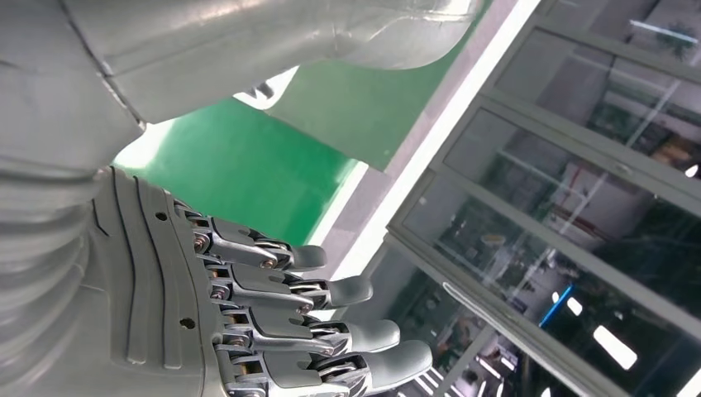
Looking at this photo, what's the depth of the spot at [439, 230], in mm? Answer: roughly 2713 mm
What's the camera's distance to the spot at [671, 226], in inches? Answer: roughly 81.9 in
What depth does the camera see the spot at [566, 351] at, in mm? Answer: roughly 2241 mm
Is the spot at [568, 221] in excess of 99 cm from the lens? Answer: yes
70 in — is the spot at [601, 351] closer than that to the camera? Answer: no
